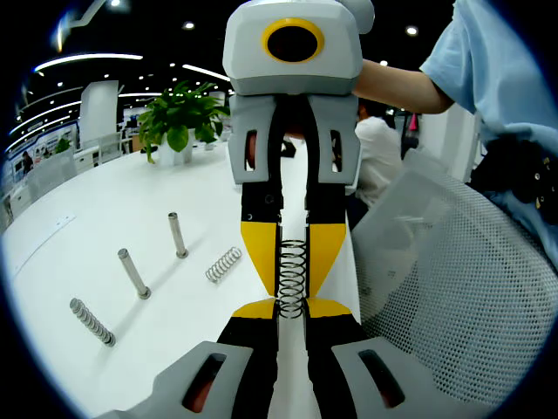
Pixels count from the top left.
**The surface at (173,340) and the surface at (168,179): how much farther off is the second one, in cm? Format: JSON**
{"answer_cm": 33.2}

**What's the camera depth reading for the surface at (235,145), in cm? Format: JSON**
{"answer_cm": 10.5}

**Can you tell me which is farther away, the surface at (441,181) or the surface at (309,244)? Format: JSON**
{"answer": "surface at (441,181)"}

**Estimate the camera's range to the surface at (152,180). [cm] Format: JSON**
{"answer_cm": 42.6}

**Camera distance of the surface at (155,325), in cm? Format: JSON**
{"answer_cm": 11.5}

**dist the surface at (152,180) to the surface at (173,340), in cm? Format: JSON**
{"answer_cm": 47.5}

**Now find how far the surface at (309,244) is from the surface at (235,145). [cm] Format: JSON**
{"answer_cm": 7.3}

